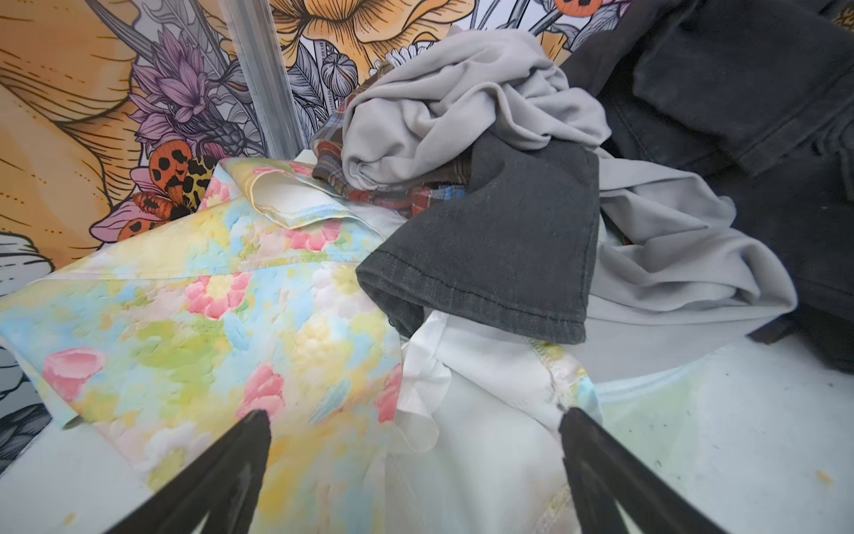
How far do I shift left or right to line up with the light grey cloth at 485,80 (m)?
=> Roughly 0.046 metres right.
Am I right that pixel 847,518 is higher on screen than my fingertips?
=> No.
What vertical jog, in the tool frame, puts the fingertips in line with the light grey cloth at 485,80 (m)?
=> Shift 0.097 metres up.
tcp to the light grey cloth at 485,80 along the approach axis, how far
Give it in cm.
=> Looks like 15.7 centimetres.
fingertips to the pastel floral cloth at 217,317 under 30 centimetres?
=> Yes
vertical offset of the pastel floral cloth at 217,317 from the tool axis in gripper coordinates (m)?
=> Move the gripper 0.039 metres down.
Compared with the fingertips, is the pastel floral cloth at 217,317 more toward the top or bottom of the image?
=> The pastel floral cloth at 217,317 is closer to the top edge than the fingertips.
